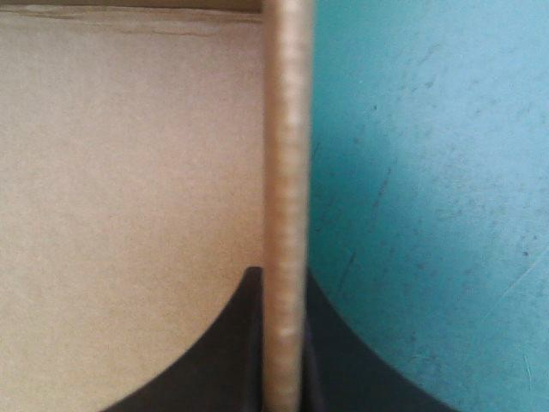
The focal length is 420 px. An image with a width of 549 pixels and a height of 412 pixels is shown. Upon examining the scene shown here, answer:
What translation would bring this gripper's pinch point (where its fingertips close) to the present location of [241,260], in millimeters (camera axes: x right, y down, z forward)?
(-14, -1, 52)

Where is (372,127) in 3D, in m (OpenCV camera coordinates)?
(0.060, -0.035, 0.255)

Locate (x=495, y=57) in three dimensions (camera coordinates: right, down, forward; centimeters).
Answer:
(12.3, -7.1, 23.6)

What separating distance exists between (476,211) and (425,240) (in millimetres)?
31

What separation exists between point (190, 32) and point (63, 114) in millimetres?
59

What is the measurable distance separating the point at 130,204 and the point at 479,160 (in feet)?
0.600

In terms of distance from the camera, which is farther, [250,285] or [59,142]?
[59,142]

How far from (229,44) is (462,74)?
0.148 metres

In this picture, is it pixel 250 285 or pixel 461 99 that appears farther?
pixel 461 99

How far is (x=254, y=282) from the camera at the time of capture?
107mm

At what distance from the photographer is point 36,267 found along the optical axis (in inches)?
7.01

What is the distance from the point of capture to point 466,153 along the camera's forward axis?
0.776ft

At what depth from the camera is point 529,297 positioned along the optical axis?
0.219 m

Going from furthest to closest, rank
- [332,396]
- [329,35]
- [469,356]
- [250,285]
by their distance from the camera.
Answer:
[329,35] > [469,356] > [250,285] > [332,396]

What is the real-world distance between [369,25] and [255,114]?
138 mm

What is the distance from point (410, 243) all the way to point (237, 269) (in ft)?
0.375

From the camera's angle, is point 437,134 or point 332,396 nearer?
point 332,396

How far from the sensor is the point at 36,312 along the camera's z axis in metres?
0.181

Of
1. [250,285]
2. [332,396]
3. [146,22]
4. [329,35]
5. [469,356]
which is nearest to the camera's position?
[332,396]

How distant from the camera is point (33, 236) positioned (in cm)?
17.6

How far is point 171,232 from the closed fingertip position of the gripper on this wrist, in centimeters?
6.8

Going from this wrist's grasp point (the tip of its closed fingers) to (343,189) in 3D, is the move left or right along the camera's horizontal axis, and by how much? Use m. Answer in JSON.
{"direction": "right", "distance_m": 0.042}

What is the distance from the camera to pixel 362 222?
252 mm

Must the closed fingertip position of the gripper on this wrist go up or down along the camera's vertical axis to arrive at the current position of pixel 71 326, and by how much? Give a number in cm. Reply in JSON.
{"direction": "down", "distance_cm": 2.7}

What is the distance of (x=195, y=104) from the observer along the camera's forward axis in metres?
0.164

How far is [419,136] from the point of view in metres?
0.246

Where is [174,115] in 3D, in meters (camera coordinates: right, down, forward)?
(-0.038, -0.027, 0.165)
